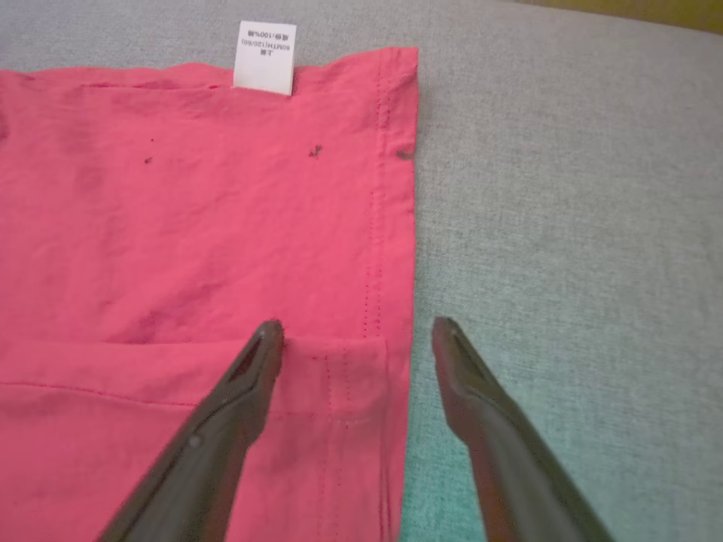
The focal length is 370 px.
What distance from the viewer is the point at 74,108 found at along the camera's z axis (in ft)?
0.560

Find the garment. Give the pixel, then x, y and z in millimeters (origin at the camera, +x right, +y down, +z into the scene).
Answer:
[132, 225], at (-91, -18, 146)

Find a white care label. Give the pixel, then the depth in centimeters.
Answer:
[263, 56], 17.3 centimeters

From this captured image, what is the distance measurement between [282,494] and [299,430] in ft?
0.067

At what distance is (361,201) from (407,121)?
4.5cm

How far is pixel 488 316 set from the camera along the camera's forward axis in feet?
0.446

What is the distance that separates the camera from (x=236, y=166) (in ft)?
0.524

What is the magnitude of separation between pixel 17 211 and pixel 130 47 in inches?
4.40

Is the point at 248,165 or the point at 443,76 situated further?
the point at 443,76

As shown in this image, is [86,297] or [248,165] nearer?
[86,297]

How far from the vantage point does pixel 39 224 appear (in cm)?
14.8

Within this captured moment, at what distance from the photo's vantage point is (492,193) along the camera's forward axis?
158mm

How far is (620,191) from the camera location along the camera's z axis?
0.528 feet

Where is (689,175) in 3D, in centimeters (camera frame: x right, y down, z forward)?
(14.5, -4.3, 16.7)

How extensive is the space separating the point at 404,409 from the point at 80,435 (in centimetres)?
10.4

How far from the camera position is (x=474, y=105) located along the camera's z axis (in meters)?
0.181

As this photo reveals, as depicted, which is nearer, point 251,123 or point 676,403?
point 676,403

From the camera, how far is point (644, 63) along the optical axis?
0.673 feet

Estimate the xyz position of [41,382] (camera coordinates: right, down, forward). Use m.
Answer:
(-0.101, 0.035, 0.109)
